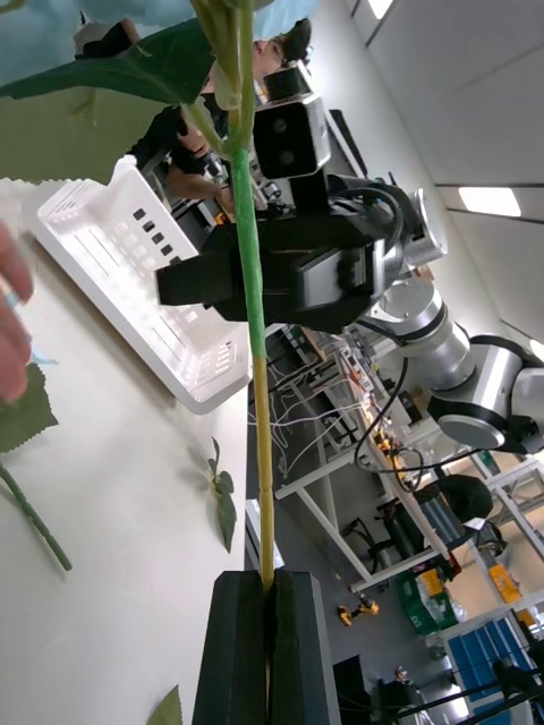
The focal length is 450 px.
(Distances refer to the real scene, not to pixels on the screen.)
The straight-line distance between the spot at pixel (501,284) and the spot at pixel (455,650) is 4.18 metres.
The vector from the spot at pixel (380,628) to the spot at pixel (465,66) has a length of 4.60 metres.
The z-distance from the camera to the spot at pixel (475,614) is 4.47 metres.
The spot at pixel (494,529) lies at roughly 5.05 metres from the camera.
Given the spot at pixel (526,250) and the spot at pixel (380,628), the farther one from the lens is the spot at pixel (526,250).
